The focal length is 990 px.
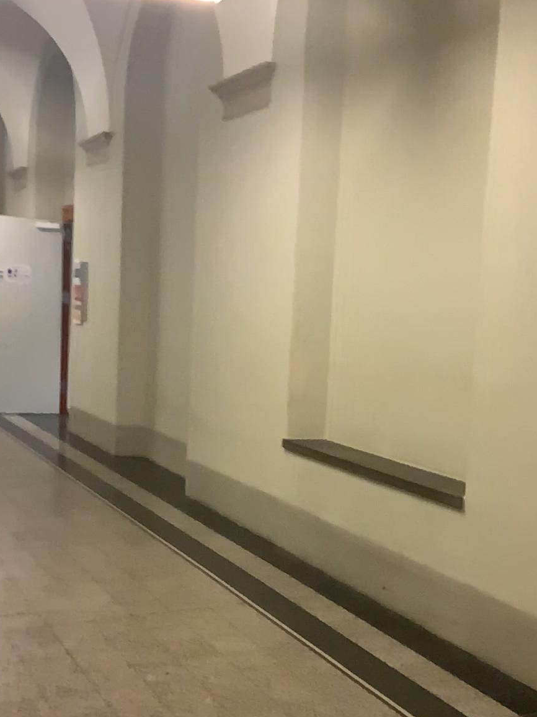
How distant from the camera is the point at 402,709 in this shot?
3783 millimetres

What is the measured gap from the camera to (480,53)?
14.2 feet

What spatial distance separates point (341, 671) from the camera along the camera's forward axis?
4.13 metres

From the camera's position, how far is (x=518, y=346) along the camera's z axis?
4.27 m

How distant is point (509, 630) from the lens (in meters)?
4.31

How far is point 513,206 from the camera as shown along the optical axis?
4.29 meters

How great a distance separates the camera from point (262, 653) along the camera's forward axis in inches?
170

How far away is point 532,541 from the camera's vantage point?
4.16 meters
